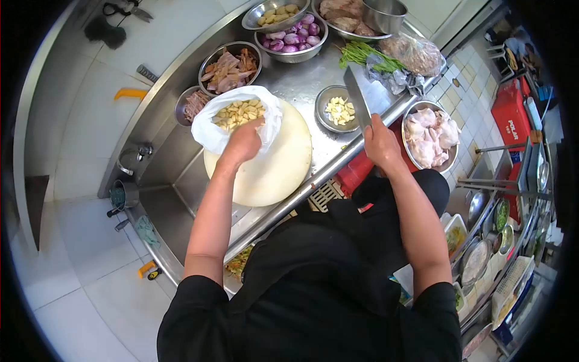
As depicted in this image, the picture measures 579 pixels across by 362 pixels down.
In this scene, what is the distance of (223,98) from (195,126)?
0.366ft

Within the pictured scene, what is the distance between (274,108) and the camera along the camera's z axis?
16.48 inches

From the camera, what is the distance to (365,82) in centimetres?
58.4

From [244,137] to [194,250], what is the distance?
273 mm

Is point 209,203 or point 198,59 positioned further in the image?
point 198,59

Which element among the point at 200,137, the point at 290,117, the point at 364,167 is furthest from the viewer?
the point at 364,167

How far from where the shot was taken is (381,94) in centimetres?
58.4

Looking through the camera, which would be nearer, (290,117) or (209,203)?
(209,203)

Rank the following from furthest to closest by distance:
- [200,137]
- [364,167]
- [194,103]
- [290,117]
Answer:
[364,167] > [194,103] > [290,117] > [200,137]

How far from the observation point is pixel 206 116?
18.00 inches

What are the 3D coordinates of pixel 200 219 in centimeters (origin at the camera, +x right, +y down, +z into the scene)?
(-18.6, 7.2, 35.9)

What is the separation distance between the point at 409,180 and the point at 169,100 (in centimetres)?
90.1

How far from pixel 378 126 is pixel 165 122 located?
0.855 m

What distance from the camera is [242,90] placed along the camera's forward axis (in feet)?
1.343

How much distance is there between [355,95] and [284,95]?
0.287 meters

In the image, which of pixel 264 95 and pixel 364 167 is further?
pixel 364 167

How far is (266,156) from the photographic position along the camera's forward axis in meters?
0.565

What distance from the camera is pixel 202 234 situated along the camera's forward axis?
0.357 meters

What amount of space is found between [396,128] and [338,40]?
57.1 cm

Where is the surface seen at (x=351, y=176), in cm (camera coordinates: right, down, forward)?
(30.6, -4.6, 85.3)

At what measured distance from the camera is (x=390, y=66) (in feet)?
1.779

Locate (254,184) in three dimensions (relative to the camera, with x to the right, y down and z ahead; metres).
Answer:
(-0.103, -0.004, 0.570)

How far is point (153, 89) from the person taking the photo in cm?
49.7
